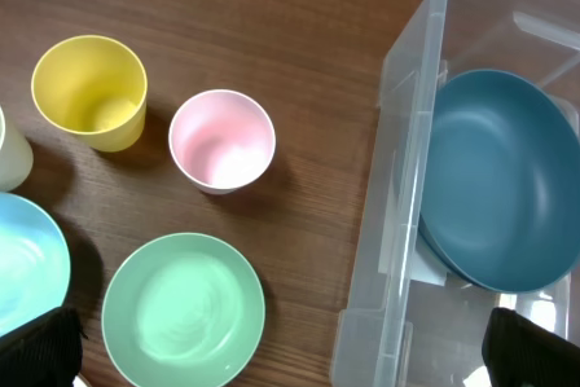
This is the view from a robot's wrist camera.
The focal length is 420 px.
Pick whichever of the pink cup near 223,137 and the container near 505,17 is closer to the fingertips. Answer: pink cup
How far forward of the tool tip is the yellow cup near 91,74, along the tool axis? (Unit: inches) Answer: 10.7
Test item: indicate whether the yellow cup near 91,74 is located left or right of the gripper. Answer: left
